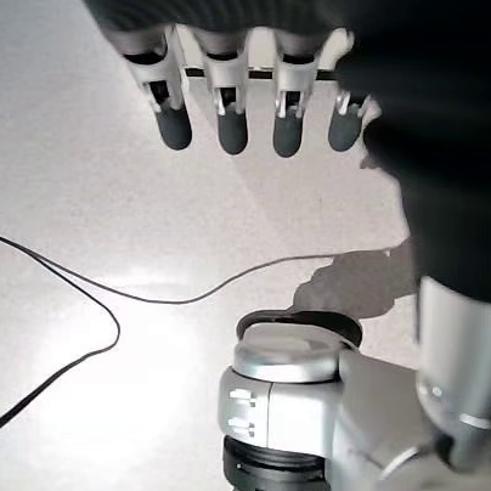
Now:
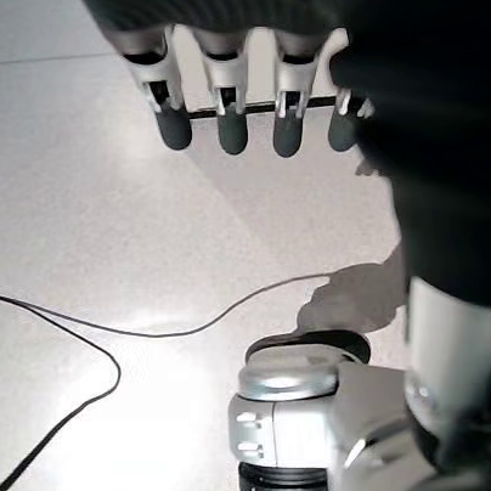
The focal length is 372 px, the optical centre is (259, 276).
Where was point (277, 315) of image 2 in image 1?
[274, 291]
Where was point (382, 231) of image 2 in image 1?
[390, 220]
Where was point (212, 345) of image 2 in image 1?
[205, 312]
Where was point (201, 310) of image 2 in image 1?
[199, 276]
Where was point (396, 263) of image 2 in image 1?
[401, 255]
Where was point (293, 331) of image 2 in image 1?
[288, 308]
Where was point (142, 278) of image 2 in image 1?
[143, 236]
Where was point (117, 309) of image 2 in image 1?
[114, 264]
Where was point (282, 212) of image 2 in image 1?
[292, 187]
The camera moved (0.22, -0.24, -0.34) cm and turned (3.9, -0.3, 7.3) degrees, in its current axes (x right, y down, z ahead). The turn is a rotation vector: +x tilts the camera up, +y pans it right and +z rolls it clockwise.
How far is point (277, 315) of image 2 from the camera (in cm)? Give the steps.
Same point in image 1: (274, 291)
Lens distortion: small
Without the rotation = (274, 291) rotated by (-3.9, 0.3, -7.3) degrees = (279, 314)
Parallax in x = 279 - 277 = 2 px, too small to triangulate
Estimated depth ≈ 61.8 cm
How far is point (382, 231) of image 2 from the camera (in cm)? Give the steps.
Same point in image 1: (390, 220)
Lens distortion: small
Without the rotation = (390, 220) rotated by (-3.9, 0.3, -7.3) degrees = (384, 229)
Parallax in x = 384 - 382 = 2 px, too small to triangulate
Estimated depth ≈ 62.5 cm
